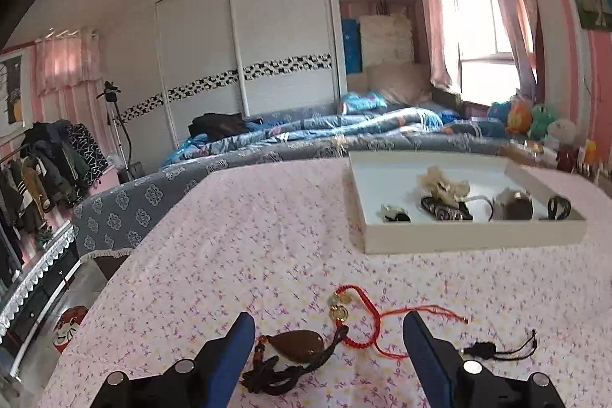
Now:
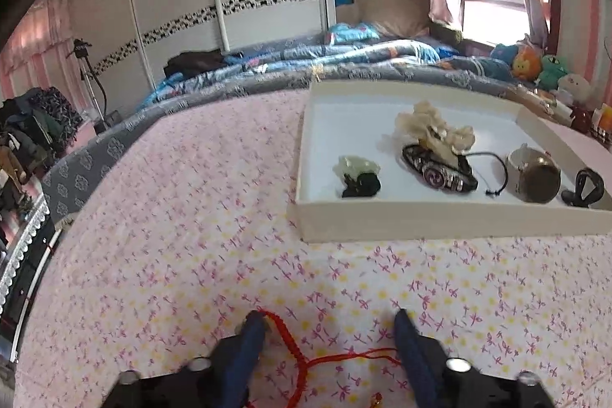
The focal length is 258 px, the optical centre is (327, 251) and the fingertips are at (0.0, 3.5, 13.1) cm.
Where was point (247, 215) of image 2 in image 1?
[321, 240]
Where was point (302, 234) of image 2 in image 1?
[364, 249]
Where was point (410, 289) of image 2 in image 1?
[435, 276]
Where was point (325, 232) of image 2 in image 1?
[381, 246]
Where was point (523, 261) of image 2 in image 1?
[508, 260]
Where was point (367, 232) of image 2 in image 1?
[407, 245]
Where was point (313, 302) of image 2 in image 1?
[377, 284]
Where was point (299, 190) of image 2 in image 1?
[365, 219]
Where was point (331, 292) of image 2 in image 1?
[388, 278]
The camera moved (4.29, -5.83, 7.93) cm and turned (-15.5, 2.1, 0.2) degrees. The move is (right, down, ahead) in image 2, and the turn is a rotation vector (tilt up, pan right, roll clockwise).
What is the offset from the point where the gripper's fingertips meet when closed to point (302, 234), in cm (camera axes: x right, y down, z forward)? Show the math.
Same point in image 1: (364, 249)
Lens distortion: small
With the camera's turn undone = (364, 249) rotated by (15.5, -2.1, -0.2) degrees = (355, 177)
Shift in y = 177 - 234 = -57 px
Pixels from centre = 177 - 251 = -74 px
Depth = (focal length * move down - pixels from centre * move ahead) / shift = (258 * (-5.83) - (-74) * 7.93) / (-57) = (-1504.14 - (-586.82)) / (-57) = -917.32 / (-57) = 16.1 cm
Right of the camera = (x - centre x) * depth / focal length = (302 - 327) * 16.1 / 258 = -1.6 cm
Down from the camera = (y - centre y) * depth / focal length = (234 - 251) * 16.1 / 258 = -1.1 cm
From the fingertips = (right, down, depth) - fingertips = (-1.6, -1.1, 16.1) - (0.0, 3.5, 13.1) = (-1.6, -4.6, 3.0) cm
Between the fingers? no
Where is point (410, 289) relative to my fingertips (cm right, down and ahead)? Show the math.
Same point in image 1: (435, 276)
Lens distortion: small
With the camera's turn undone = (435, 276) rotated by (15.5, -2.1, -0.2) degrees = (425, 205)
Shift in y = 205 - 289 = -84 px
Pixels from centre = 205 - 251 = -46 px
Depth = (focal length * move down - pixels from centre * move ahead) / shift = (258 * (-5.83) - (-46) * 7.93) / (-84) = (-1504.14 - (-364.78)) / (-84) = -1139.36 / (-84) = 13.6 cm
Right of the camera ~ 4.6 cm
Down from the camera ~ 2.1 cm
From the fingertips = (right, down, depth) - fingertips = (4.6, 2.1, 13.6) - (0.0, 3.5, 13.1) = (4.6, -1.4, 0.5) cm
Between the fingers? maybe
